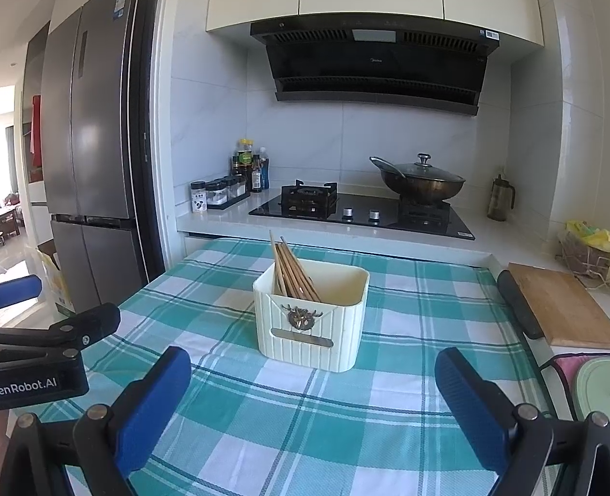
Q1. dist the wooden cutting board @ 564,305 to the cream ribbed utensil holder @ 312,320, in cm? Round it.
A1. My estimate is 52 centimetres.

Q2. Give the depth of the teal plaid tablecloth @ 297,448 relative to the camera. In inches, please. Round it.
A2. Roughly 12 inches.

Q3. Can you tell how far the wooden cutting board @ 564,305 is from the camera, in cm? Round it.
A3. The depth is 42 centimetres.

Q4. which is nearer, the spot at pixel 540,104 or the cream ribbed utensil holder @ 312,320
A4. The cream ribbed utensil holder @ 312,320 sits closer.

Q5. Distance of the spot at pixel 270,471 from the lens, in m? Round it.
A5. Estimated at 0.27 metres.

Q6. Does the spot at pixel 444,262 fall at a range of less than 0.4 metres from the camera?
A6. no

